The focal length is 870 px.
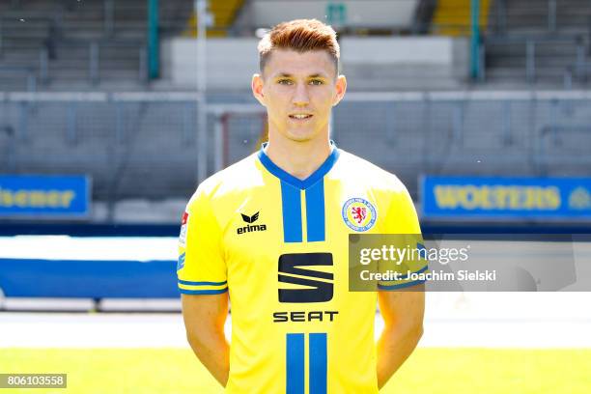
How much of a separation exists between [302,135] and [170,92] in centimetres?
1965

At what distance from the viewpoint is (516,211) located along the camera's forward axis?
60.1ft

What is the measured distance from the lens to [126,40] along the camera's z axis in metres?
24.3

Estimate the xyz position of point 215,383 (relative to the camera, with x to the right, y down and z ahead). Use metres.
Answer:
(-0.60, 1.40, 6.48)

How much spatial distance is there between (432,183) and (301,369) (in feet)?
54.7

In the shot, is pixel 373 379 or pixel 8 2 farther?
pixel 8 2

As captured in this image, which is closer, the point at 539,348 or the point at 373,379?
the point at 373,379

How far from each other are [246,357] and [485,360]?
5226 millimetres

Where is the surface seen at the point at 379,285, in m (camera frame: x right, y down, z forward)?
(0.24, 0.25, 2.49)

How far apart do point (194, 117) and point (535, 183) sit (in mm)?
7829

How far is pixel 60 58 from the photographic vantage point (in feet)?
76.6

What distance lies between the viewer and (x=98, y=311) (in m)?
9.79

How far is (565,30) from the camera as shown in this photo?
24.7 m

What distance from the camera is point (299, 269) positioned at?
7.74 ft

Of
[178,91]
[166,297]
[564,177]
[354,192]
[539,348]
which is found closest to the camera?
[354,192]

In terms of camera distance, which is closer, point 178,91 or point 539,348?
point 539,348

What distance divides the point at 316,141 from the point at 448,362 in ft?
16.7

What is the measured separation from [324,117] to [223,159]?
17260mm

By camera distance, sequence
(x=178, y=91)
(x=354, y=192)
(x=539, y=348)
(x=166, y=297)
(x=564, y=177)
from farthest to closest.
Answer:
(x=178, y=91), (x=564, y=177), (x=166, y=297), (x=539, y=348), (x=354, y=192)

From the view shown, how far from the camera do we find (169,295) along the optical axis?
971 cm

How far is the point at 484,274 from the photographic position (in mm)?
4605

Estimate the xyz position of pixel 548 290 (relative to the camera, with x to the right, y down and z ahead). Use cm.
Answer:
(337, 124, 1155)

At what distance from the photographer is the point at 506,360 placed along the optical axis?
723 centimetres
